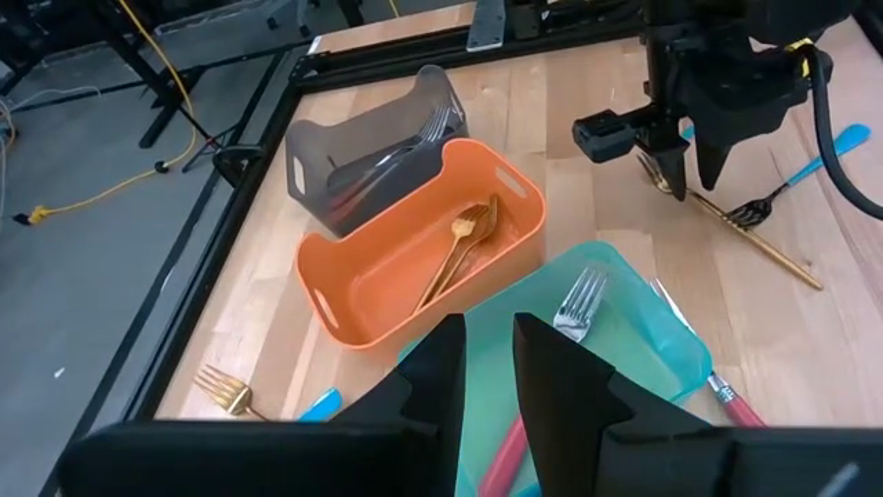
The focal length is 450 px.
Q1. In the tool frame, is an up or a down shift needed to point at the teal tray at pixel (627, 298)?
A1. down

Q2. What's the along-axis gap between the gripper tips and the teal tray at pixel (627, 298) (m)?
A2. 0.215

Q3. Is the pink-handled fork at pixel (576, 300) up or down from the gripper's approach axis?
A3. down

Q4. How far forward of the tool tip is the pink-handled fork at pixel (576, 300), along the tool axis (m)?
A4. 0.232

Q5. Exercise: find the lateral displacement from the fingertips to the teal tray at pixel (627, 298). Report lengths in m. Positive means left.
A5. -0.129

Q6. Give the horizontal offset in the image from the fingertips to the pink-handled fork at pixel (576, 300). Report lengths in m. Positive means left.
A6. -0.095

